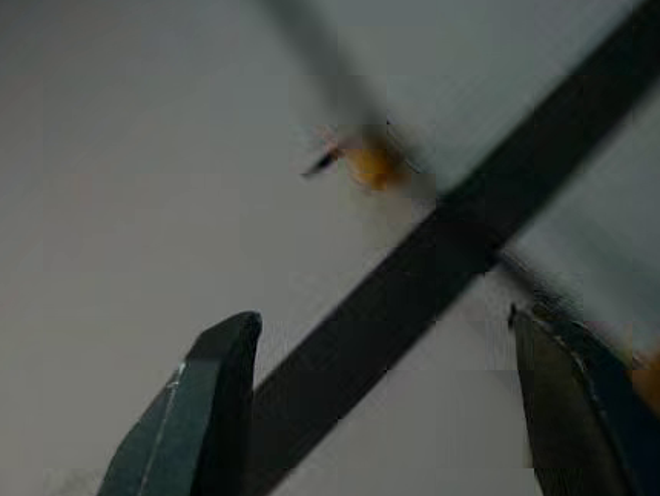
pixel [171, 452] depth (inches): 2.8
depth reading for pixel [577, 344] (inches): 3.4
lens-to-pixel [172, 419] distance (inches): 3.0
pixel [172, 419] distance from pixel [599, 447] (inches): 2.0
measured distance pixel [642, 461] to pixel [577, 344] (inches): 0.8
